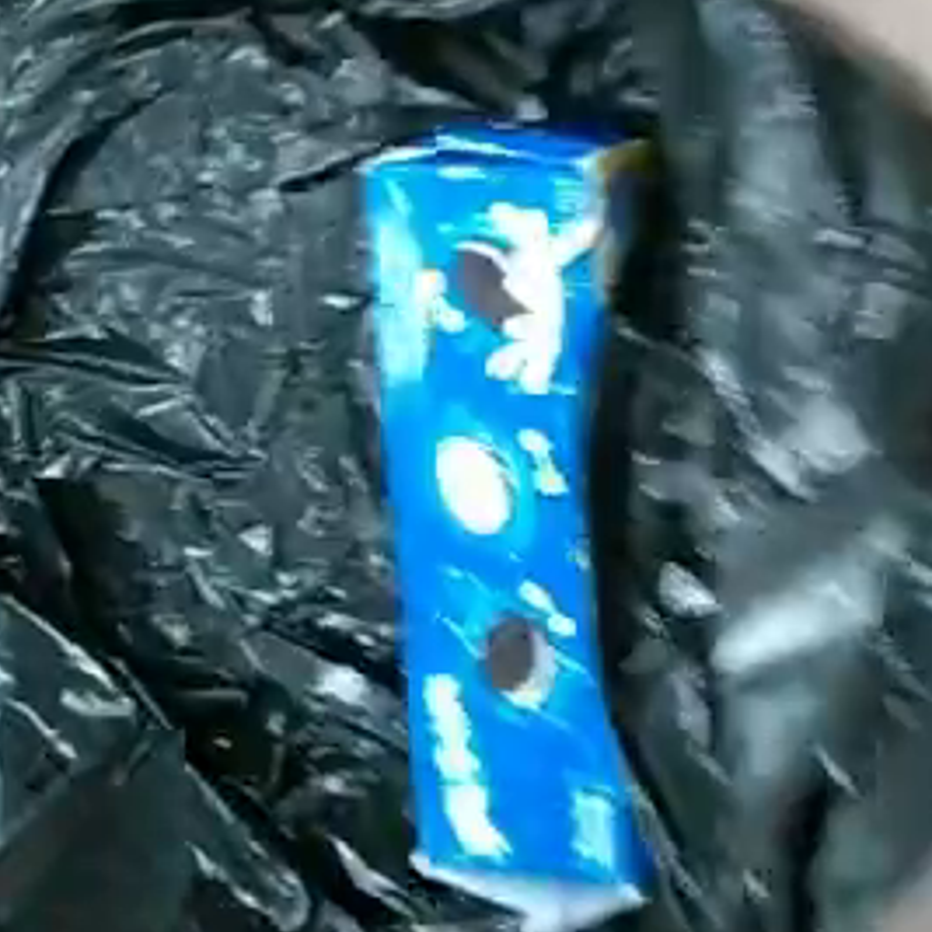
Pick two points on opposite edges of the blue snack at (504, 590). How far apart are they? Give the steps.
True size ≈ 18.6 cm
Edge pixels: (498, 127), (509, 909)
Size in pixels = √((509 - 498)² + (909 - 127)²) = 782 px
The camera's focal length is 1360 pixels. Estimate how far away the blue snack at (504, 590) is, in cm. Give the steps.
Distance from the camera = focal length · true size / size in pixels = 1360 · 18.6 / 782 = 32.3 cm
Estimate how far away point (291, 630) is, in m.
0.39
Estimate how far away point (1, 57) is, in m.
0.38
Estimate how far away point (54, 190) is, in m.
0.39
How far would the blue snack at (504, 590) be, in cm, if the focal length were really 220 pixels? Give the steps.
Distance from the camera = focal length · true size / size in pixels = 220 · 18.6 / 782 = 5.2 cm
